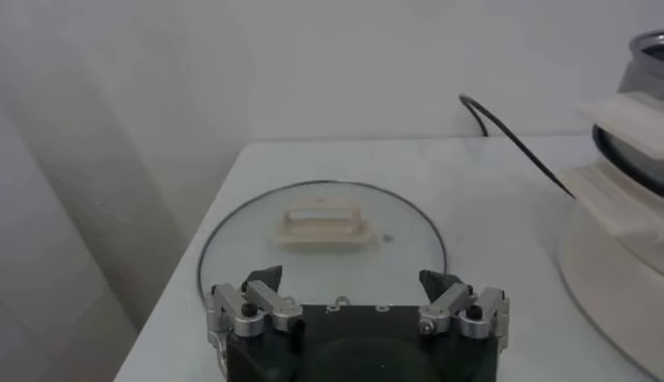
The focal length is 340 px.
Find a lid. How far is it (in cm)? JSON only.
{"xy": [365, 270], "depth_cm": 36.6}
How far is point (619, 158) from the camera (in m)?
0.261
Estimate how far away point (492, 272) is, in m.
0.366
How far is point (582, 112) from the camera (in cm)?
24.4
